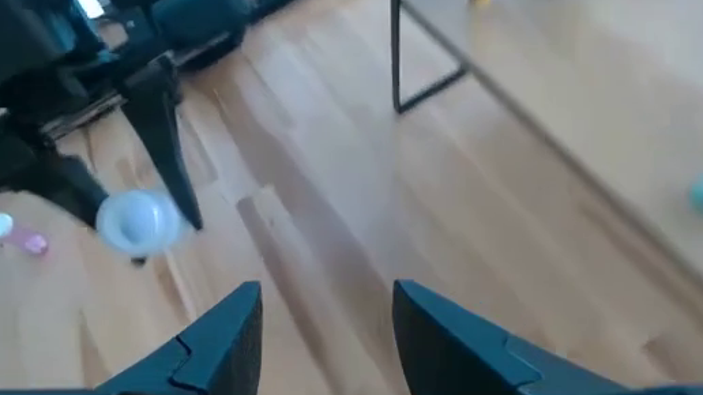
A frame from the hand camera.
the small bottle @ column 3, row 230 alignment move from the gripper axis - 30.3 cm to the left; 10.6 cm down
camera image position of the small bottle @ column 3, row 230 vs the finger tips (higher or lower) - higher
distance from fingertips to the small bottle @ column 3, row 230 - 44.8 cm
